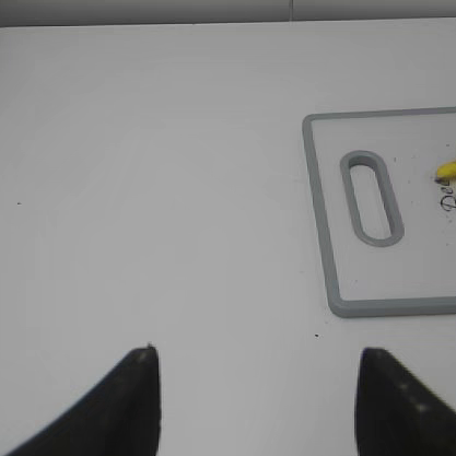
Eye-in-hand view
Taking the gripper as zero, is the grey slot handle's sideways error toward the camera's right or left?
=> right
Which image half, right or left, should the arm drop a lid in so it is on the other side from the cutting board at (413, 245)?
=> left
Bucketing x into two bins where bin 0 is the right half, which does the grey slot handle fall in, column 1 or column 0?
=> column 0
